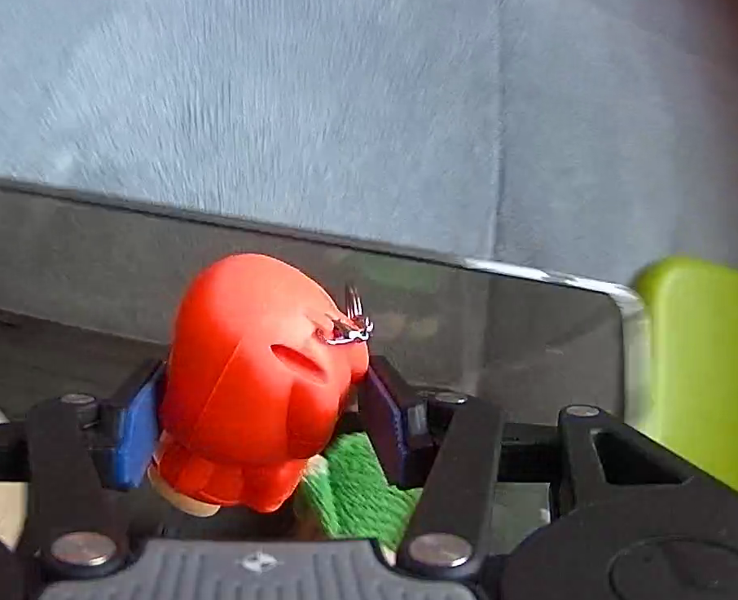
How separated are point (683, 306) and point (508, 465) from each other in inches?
11.00

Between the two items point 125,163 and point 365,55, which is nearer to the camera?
point 125,163

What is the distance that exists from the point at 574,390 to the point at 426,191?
0.158 metres

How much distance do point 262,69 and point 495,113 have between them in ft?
0.492

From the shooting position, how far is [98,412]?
0.308ft

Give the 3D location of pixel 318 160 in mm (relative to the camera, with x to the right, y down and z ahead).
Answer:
(-28, -79, 337)

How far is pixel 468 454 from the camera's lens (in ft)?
0.270

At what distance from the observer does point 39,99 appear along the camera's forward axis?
308 mm

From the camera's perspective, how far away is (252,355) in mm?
113

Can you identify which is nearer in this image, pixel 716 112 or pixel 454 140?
pixel 454 140

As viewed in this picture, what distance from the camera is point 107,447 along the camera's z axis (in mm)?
89

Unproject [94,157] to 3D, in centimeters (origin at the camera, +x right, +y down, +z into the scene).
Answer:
(-15.1, -7.8, 30.6)

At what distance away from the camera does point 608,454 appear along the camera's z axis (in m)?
0.087

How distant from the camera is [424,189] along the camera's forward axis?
346mm

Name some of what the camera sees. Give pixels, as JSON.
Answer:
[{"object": "clear plastic storage box", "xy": [113, 243]}]

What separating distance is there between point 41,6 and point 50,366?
0.796ft

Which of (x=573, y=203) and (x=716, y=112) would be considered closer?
(x=573, y=203)

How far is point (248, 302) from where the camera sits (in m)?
0.115
